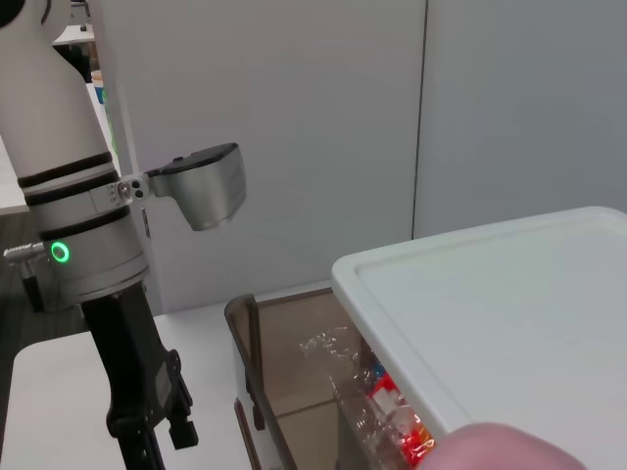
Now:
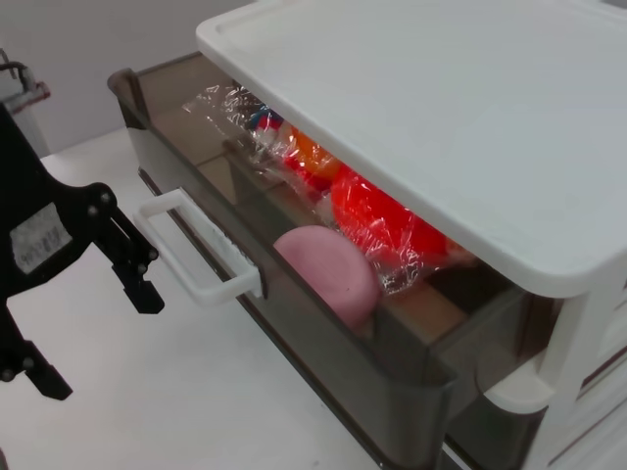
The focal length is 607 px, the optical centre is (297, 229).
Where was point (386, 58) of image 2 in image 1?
[558, 360]
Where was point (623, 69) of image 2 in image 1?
out of view
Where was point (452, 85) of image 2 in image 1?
out of view
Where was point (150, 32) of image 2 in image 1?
[287, 216]
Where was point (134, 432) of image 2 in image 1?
out of view
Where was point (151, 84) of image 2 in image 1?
[271, 318]
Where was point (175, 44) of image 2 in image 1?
[309, 230]
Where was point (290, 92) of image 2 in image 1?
[430, 384]
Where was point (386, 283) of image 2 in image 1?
out of view
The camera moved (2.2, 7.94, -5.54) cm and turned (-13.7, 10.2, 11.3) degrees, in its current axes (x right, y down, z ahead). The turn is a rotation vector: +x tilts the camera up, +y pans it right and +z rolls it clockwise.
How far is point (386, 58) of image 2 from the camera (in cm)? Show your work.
In image 1: (558, 360)
Lens distortion: small
Without the rotation = (558, 360) rotated by (13.7, -10.2, -11.3) degrees = (441, 171)
Parallax in y = 171 - 58 = 113 px
Pixels from centre = 171 - 229 = -58 px
Depth = (focal length * move down - pixels from centre * move ahead) / parallax = (607 * 7.94 - (-58) * (-5.54)) / 113 = (4819.58 - 321.32) / 113 = 4498.26 / 113 = 39.8 cm
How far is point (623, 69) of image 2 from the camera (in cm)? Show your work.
In image 1: out of view, so can't triangulate
Estimated depth: about 36.6 cm
